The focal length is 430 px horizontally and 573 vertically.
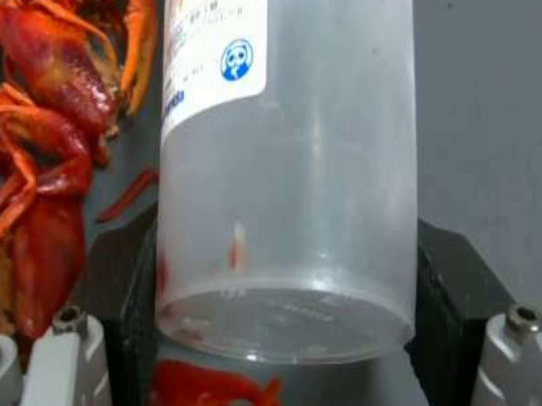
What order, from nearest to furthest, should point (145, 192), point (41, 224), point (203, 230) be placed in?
point (203, 230)
point (41, 224)
point (145, 192)

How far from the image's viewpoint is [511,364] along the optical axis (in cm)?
8.0

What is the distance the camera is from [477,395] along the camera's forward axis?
0.09m

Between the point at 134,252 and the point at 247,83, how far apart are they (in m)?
0.04

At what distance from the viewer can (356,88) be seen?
0.291 ft

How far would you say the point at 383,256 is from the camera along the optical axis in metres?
0.09

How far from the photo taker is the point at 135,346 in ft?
0.29

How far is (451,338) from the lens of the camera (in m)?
0.09

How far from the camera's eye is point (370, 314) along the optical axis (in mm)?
88

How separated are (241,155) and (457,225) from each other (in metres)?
0.09

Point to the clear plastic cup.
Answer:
(290, 122)

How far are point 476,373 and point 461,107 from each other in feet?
0.32

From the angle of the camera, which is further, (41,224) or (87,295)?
(41,224)

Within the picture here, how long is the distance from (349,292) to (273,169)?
2.3cm

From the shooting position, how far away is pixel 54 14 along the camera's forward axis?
0.13 meters

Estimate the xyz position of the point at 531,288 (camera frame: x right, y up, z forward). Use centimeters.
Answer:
(8.1, -2.0, 13.8)

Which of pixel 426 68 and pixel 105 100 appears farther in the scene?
pixel 426 68

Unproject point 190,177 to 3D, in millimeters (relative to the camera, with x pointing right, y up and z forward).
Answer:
(-17, 4, 90)
